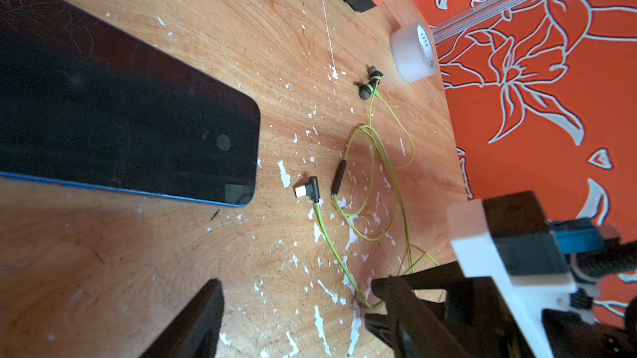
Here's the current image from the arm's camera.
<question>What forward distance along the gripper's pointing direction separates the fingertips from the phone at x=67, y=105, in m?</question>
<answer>Approx. 0.037 m.</answer>
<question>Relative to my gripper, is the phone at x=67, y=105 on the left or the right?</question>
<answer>Left, I think.</answer>
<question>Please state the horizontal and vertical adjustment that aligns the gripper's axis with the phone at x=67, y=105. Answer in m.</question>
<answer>Go 0.096 m left and 0.057 m up.</answer>
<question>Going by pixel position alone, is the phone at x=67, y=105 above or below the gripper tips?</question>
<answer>In the image, the phone at x=67, y=105 is above the gripper tips.</answer>
